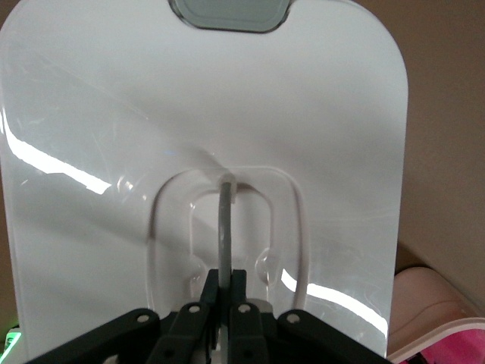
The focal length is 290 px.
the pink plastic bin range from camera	16.4 in
